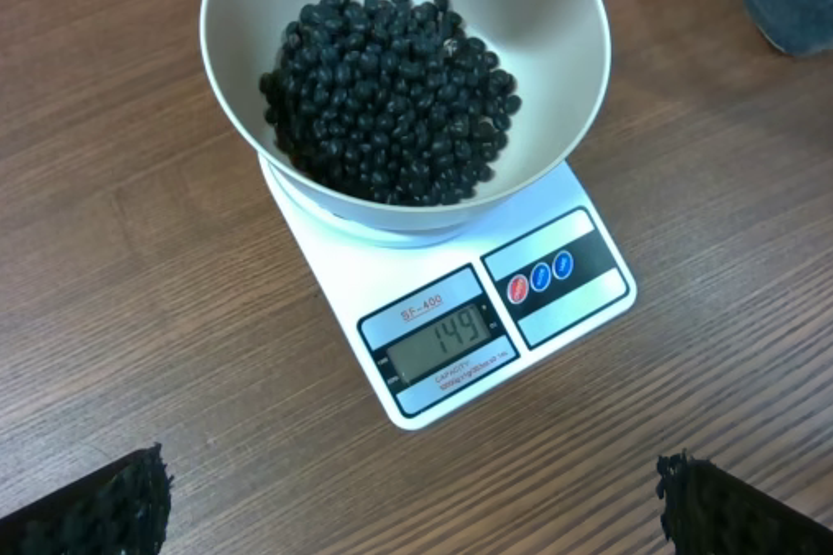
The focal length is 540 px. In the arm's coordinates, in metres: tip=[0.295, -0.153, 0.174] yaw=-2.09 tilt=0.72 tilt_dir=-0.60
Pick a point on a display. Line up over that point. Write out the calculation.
Display: at (457, 332)
Where the gripper would land: (400, 452)
Error right in the picture ≈ 0.027 m
Error up in the picture ≈ 0.059 m
Picture right, in the arm's axes = (cos(yaw), sin(yaw)) = (cos(-2.09), sin(-2.09)) = (-0.496, -0.868)
Picture up, in the arm's axes = (-sin(yaw), cos(yaw)) = (0.868, -0.496)
Move = error right × picture right + error up × picture up = 0.027 × (-0.496, -0.868) + 0.059 × (0.868, -0.496) = (0.038, -0.053) m
Target = tip + move = (0.295, -0.153) + (0.038, -0.053) = (0.333, -0.206) m
Length of the move = √(0.038² + (-0.053)²) = 0.065 m
Lined up already (within 0.02 m)? 0.065 ≥ 0.02, so no
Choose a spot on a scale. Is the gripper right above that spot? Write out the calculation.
Scale: at (462, 301)
Where the gripper would land: (400, 452)
Error right in the picture ≈ 0.029 m
Error up in the picture ≈ 0.076 m
Picture right, in the arm's axes = (cos(yaw), sin(yaw)) = (cos(-2.09), sin(-2.09)) = (-0.496, -0.868)
Picture up, in the arm's axes = (-sin(yaw), cos(yaw)) = (0.868, -0.496)
Move = error right × picture right + error up × picture up = 0.029 × (-0.496, -0.868) + 0.076 × (0.868, -0.496) = (0.052, -0.063) m
Target = tip + move = (0.295, -0.153) + (0.052, -0.063) = (0.347, -0.216) m
Length of the move = √(0.052² + (-0.063)²) = 0.082 m
Lined up (within 0.02 m)? 0.082 ≥ 0.02, so no
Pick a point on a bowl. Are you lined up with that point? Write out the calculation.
Bowl: at (546, 32)
Where the gripper would land: (400, 452)
Error right in the picture ≈ 0.065 m
Error up in the picture ≈ 0.202 m
Picture right, in the arm's axes = (cos(yaw), sin(yaw)) = (cos(-2.09), sin(-2.09)) = (-0.496, -0.868)
Picture up, in the arm's axes = (-sin(yaw), cos(yaw)) = (0.868, -0.496)
Move = error right × picture right + error up × picture up = 0.065 × (-0.496, -0.868) + 0.202 × (0.868, -0.496) = (0.143, -0.157) m
Target = tip + move = (0.295, -0.153) + (0.143, -0.157) = (0.438, -0.310) m
Length of the move = √(0.143² + (-0.157)²) = 0.212 m
Lined up (within 0.02 m)? 0.212 ≥ 0.02, so no
